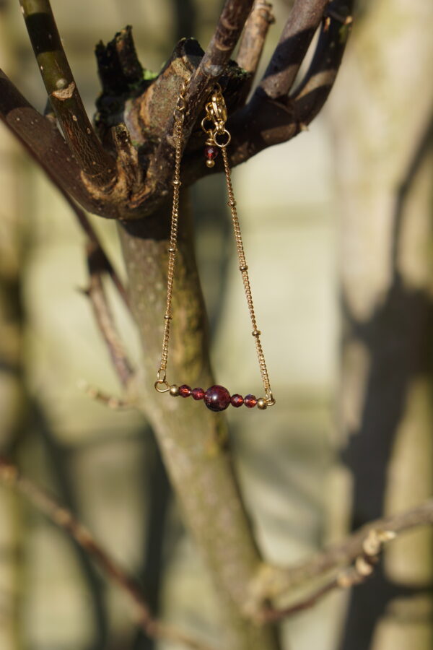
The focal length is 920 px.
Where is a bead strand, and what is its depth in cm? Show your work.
Location: (218, 397)
Edge pixels: (169, 389), (267, 405)
Apparent size = sqrt((267 - 169)**2 + (405 - 389)**2) = 99 px
Physical size ~ 2.5 cm
Depth = focal length * physical size / apparent size = 920 * 2.5 / 99 = 23.2 cm
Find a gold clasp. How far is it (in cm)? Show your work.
Location: (215, 114)
Edge pixels: (212, 141), (219, 84)
Apparent size = sqrt((219 - 212)**2 + (141 - 84)**2) = 57 px
Physical size ~ 1.3 cm
Depth = focal length * physical size / apparent size = 920 * 1.3 / 57 = 21.0 cm
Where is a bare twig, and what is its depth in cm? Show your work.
Location: (106, 314)
Edge pixels: (89, 245), (125, 386)
Apparent size = sqrt((125 - 89)**2 + (386 - 245)**2) = 146 px
Physical size ~ 4.7 cm
Depth = focal length * physical size / apparent size = 920 * 4.7 / 146 = 29.6 cm
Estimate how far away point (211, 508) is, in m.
0.294
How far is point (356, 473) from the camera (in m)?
0.362
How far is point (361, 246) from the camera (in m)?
0.344
